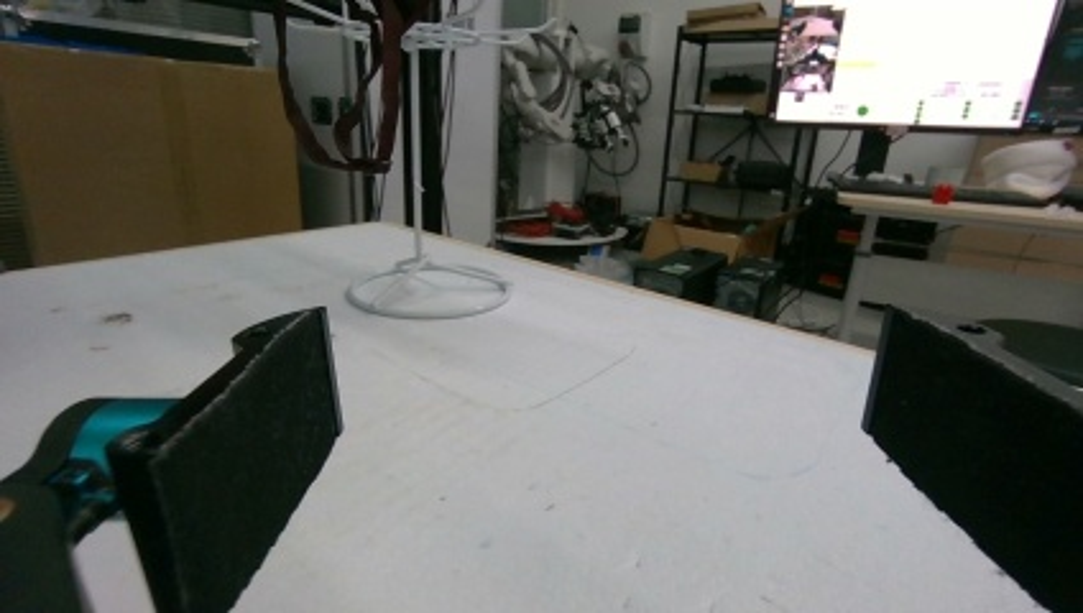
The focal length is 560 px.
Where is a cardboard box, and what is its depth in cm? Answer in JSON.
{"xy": [734, 236], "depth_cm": 251.1}
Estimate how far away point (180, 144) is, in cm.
171.6
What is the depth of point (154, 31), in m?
1.826
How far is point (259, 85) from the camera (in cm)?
183.8
